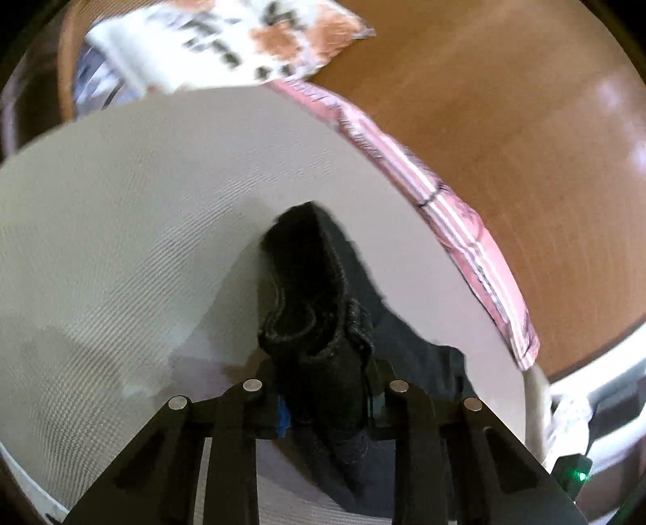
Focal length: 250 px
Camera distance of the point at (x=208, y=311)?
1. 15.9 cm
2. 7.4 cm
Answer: 1
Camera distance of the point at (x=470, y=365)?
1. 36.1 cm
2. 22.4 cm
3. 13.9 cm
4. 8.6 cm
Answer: 1
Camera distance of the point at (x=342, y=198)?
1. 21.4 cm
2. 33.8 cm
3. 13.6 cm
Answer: 2
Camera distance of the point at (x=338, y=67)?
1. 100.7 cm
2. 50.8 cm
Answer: 2
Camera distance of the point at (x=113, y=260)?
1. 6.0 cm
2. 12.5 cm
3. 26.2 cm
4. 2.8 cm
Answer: 2
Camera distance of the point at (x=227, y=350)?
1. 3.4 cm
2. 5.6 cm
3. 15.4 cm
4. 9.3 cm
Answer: 3
